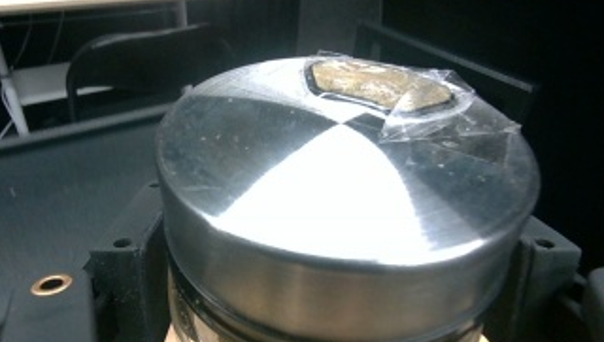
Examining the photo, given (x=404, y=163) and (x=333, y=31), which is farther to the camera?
(x=333, y=31)

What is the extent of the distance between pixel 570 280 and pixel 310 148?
0.180 ft

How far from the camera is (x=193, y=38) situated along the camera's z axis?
2.938 ft

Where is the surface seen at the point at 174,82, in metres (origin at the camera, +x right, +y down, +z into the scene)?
(-0.304, -0.211, 0.959)

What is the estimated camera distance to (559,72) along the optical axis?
92.8cm

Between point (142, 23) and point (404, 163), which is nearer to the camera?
point (404, 163)

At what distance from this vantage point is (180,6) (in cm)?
172.5

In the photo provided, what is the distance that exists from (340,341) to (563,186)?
1.109 meters

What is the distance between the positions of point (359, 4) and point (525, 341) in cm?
127.2

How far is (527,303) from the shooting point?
0.079 meters

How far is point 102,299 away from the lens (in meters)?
0.070

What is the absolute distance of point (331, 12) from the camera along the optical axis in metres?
1.232

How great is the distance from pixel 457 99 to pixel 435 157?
20 mm

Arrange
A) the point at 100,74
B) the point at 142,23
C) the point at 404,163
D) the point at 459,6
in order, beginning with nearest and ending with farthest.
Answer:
1. the point at 404,163
2. the point at 100,74
3. the point at 459,6
4. the point at 142,23

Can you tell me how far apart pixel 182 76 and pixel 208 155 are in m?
0.958

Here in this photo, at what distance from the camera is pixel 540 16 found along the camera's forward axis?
0.926 metres

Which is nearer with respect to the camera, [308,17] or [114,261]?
[114,261]

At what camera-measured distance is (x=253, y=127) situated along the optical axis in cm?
7.0

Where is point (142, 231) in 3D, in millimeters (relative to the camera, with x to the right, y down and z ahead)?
(-30, 11, 76)

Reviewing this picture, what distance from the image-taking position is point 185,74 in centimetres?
96.0

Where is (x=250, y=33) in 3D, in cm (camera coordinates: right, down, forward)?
(-27.6, -72.5, 214.1)

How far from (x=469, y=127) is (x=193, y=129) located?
0.048 metres

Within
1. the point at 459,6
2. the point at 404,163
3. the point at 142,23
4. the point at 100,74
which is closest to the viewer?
the point at 404,163
